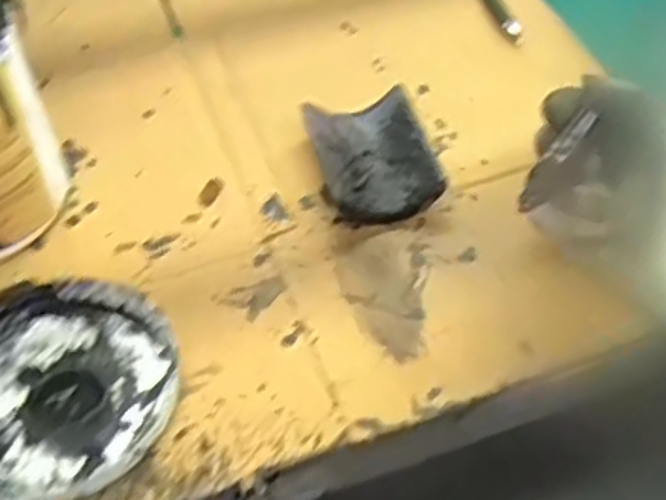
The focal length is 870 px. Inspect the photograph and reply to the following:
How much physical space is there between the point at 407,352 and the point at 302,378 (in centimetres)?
5.4

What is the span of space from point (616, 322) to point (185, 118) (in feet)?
0.98

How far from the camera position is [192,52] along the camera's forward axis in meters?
0.61

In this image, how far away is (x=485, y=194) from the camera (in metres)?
0.50

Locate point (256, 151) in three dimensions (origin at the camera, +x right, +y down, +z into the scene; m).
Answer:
(-0.047, -0.060, 0.536)

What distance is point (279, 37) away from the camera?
2.057 ft

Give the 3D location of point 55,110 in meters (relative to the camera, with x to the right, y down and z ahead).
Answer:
(-0.180, -0.091, 0.573)

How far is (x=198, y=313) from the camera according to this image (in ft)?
1.48

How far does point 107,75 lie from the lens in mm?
597

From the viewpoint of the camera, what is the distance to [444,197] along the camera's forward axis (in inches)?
19.82

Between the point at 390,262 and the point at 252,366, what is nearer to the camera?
the point at 252,366

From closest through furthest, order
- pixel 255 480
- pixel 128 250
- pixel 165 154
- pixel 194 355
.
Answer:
pixel 255 480
pixel 194 355
pixel 128 250
pixel 165 154

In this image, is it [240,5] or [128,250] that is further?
[240,5]

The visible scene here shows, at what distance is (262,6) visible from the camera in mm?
655

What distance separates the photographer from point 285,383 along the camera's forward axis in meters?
0.42

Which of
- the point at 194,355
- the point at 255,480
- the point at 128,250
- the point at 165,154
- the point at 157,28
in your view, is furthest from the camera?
the point at 157,28

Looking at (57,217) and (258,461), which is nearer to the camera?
(258,461)

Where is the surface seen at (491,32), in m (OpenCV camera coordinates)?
(0.113, -0.155, 0.612)

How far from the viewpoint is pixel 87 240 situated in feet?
1.62

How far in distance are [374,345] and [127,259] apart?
148mm

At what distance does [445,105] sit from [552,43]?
9.9 centimetres

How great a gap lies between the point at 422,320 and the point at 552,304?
2.60 inches

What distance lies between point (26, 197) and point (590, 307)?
301 millimetres
